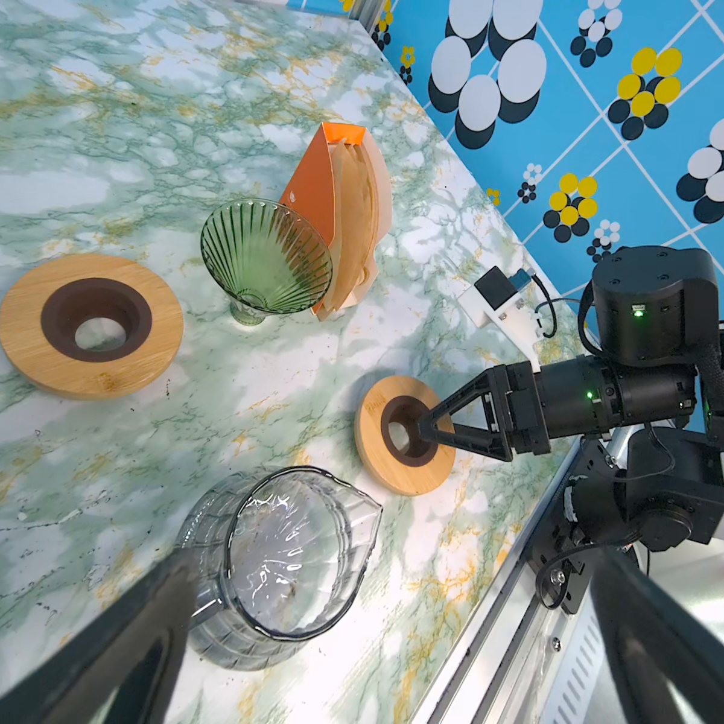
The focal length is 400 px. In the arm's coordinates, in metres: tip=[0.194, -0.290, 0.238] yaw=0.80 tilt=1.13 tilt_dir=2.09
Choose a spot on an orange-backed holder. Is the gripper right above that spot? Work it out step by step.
Orange-backed holder: pixel (340, 182)
Going straight down, the gripper lands at: (246, 597)
Offset right in the image ~ 0.021 m
Offset up in the image ~ 0.275 m
Image right, in the arm's axes = (cos(yaw), sin(yaw)) = (cos(0.80), sin(0.80)) = (0.697, 0.717)
Image up, in the arm's axes = (-sin(yaw), cos(yaw)) = (-0.717, 0.697)
Move = offset right * image right + offset up * image up = 0.021 * (0.697, 0.717) + 0.275 * (-0.717, 0.697) = (-0.183, 0.207) m
New position = tip + move = (0.194, -0.290) + (-0.183, 0.207) = (0.011, -0.083) m
Distance to move = sqrt((-0.183)**2 + 0.207**2) = 0.276 m
Lined up (within 0.02 m)? 0.276 >= 0.02, so no
